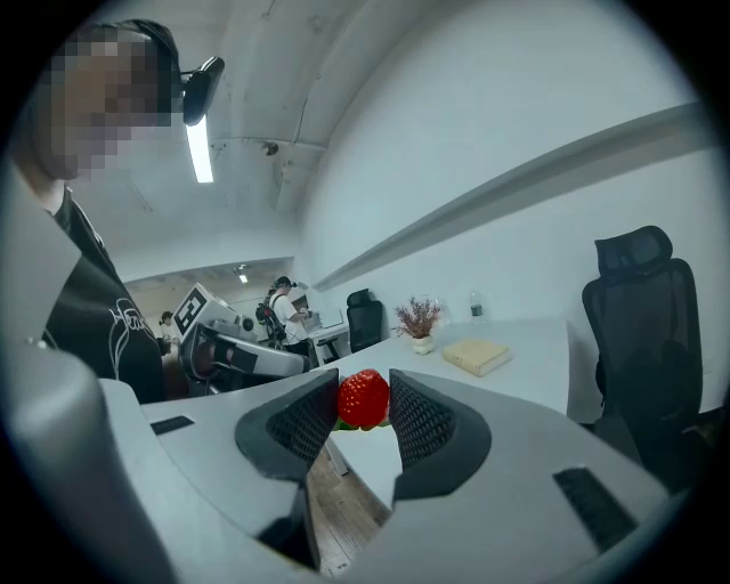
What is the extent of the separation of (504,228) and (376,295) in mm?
1279

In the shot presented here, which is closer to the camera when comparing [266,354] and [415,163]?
[266,354]

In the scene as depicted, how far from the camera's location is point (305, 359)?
171mm

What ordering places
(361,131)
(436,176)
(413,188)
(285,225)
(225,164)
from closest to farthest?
(436,176) → (413,188) → (361,131) → (225,164) → (285,225)

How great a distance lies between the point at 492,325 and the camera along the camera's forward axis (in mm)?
829

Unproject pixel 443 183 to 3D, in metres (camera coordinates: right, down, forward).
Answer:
(0.441, -0.603, 0.844)

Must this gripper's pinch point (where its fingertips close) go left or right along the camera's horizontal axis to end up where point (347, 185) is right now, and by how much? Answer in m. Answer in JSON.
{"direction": "left", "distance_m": 0.181}

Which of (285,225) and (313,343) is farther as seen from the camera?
(285,225)

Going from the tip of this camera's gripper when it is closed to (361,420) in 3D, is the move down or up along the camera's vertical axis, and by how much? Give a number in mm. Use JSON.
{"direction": "down", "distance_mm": 29}

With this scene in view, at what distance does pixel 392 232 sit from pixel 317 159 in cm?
181.9

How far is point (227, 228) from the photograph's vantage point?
8.056 ft

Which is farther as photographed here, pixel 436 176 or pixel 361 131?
pixel 361 131

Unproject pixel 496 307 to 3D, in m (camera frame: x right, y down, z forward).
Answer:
(0.757, 0.109, 0.852)

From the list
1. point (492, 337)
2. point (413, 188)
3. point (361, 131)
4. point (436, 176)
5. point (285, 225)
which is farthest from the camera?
point (285, 225)

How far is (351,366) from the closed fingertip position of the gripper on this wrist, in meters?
0.816

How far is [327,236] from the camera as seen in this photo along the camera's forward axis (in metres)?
2.161

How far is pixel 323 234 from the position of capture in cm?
226.9

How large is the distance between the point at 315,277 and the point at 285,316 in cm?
89.6

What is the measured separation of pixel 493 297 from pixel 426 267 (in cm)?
51.3

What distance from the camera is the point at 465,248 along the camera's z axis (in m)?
0.956

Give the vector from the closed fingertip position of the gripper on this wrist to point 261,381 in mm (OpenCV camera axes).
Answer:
(-120, 61, 71)

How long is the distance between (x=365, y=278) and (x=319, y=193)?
137.6 centimetres

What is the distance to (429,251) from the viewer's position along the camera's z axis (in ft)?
3.876

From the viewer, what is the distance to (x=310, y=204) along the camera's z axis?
2477 millimetres

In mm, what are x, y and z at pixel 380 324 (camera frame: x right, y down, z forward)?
(152, 370, 1745)

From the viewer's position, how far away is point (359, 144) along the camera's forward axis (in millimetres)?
1322

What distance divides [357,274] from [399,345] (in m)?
1.181
